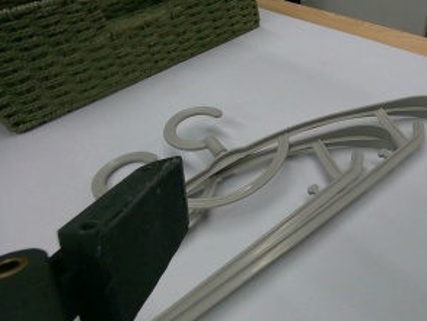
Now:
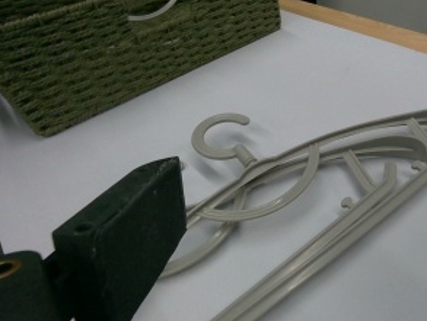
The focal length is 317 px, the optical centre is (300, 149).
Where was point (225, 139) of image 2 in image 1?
[196, 131]
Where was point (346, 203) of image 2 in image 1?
[312, 190]
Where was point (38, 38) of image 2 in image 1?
[8, 33]
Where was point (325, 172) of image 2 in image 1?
[295, 162]
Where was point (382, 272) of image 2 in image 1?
[345, 254]
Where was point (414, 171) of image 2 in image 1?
[380, 159]
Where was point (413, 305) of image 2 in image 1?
[372, 284]
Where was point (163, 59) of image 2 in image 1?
[140, 55]
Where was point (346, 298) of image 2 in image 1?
[308, 279]
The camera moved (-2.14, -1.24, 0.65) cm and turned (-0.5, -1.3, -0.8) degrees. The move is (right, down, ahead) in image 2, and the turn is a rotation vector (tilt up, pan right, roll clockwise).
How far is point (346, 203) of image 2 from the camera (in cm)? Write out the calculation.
Same point in image 1: (312, 190)
Lens distortion: small
With the camera's turn undone = (312, 190) rotated by (0.5, 1.3, 0.8) degrees = (319, 187)
Parallax in x = 319 - 346 = -27 px
Pixels from centre = 319 - 300 = 19 px
Depth = (focal length * move right - pixels from centre * move ahead) / parallax = (317 * (-2.14) - 19 * 0.65) / (-27) = (-678.38 - 12.35) / (-27) = -690.73 / (-27) = 25.6 cm
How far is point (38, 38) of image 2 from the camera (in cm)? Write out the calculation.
Same point in image 1: (8, 33)
Lens distortion: small
With the camera's turn undone = (8, 33) rotated by (0.5, 1.3, 0.8) degrees = (22, 28)
Parallax in x = 22 - 38 = -16 px
Pixels from centre = 22 - 300 = -278 px
Depth = (focal length * move right - pixels from centre * move ahead) / parallax = (317 * (-2.14) - (-278) * 0.65) / (-16) = (-678.38 - (-180.7)) / (-16) = -497.68 / (-16) = 31.1 cm
